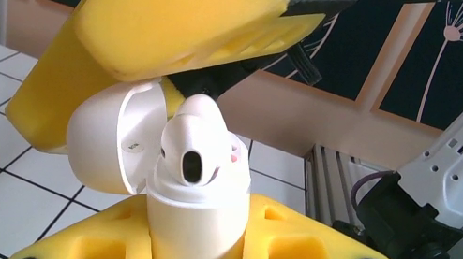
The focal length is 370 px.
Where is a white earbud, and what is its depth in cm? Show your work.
Location: (193, 148)
Edge pixels: (178, 110), (212, 178)
Size in pixels = sqrt((212 - 178)^2 + (178 - 110)^2) = 76 px
True size ≈ 1.5 cm
Distance = focal length * true size / size in pixels = 370 * 1.5 / 76 = 7.3 cm
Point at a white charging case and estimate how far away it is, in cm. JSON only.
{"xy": [196, 255], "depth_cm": 6.8}
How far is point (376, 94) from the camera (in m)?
0.670
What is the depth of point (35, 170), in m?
0.484
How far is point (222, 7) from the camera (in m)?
0.068
